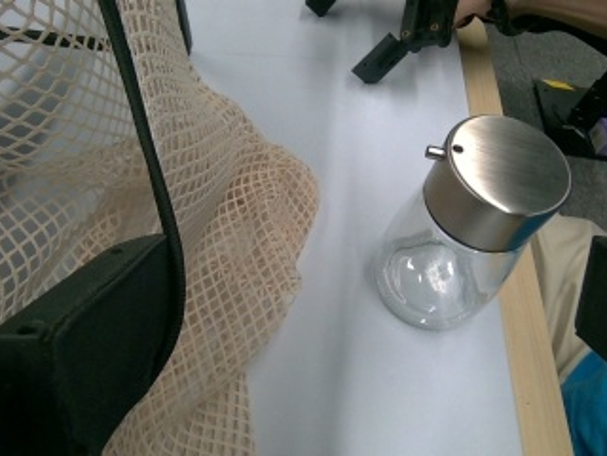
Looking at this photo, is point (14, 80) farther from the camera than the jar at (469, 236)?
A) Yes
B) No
A)
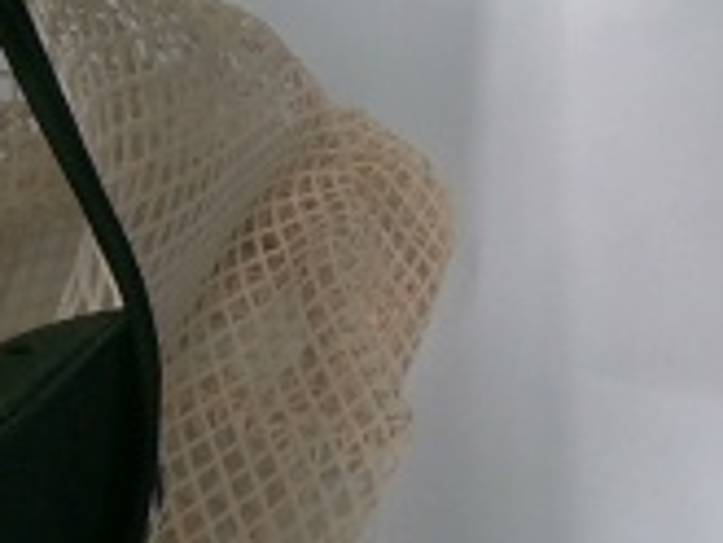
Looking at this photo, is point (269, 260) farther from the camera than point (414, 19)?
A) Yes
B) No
B)
